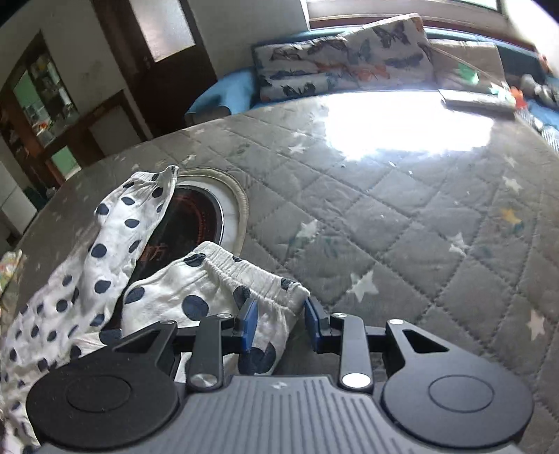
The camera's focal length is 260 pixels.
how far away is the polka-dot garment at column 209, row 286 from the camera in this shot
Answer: 17.0 centimeters
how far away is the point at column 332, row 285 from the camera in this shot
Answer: 18.6 centimeters
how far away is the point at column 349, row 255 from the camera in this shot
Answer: 20.0 centimeters
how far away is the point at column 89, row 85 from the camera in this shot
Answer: 174.0 centimeters
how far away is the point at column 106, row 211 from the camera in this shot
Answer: 30.8 centimeters
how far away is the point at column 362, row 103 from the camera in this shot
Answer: 38.6 centimeters
